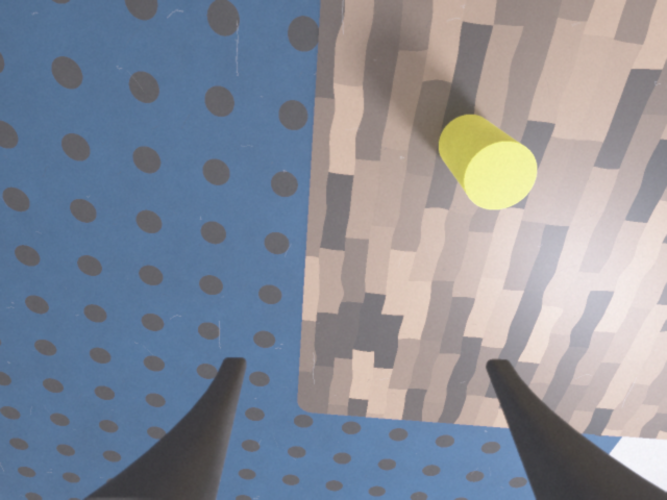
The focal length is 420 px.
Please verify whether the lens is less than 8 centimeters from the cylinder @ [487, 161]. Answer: no
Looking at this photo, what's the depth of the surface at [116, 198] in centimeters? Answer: Approximately 27.3 centimeters.
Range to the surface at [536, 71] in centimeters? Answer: The surface at [536, 71] sits about 23.1 centimeters away.
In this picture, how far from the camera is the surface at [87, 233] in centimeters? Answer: Close to 28.6 centimeters.
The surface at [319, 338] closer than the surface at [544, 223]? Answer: no
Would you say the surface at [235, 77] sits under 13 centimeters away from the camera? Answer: no
